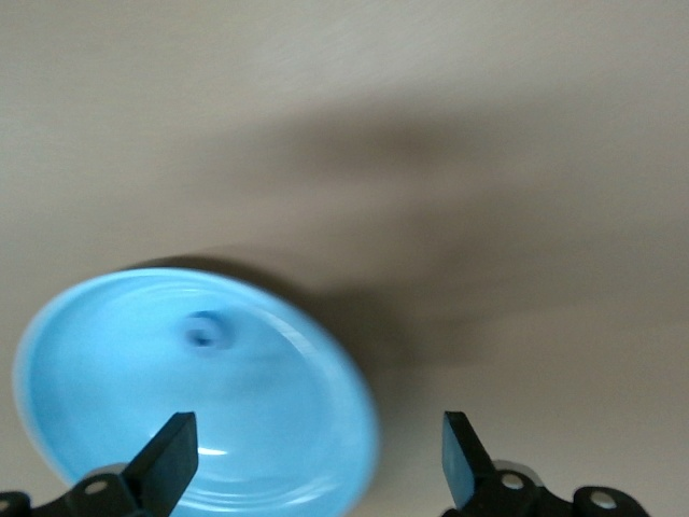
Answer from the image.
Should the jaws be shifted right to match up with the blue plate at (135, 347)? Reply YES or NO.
NO
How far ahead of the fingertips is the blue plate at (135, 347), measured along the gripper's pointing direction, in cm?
Approximately 6.9 cm.
